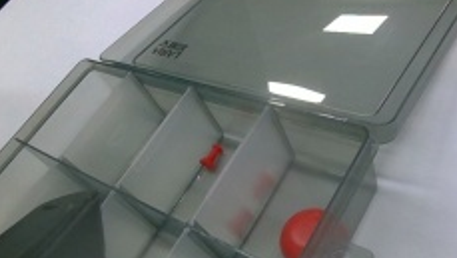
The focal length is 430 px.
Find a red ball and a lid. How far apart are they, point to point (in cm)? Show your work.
Red ball: at (298, 231), depth ≈ 19.1 cm
Lid: at (318, 35), depth ≈ 26.5 cm
Difference in the image plane ≈ 11.3 cm
Depth difference = 26.5 - 19.1 = 7.4 cm
Straight-line distance = √(difference in the image plane² + depth difference²) = √(11.3² + 7.4²) = 13.5 cm
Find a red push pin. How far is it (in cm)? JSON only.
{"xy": [210, 161], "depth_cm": 23.7}
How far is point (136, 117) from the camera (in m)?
0.256
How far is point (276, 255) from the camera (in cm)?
20.0
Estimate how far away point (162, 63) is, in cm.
28.1
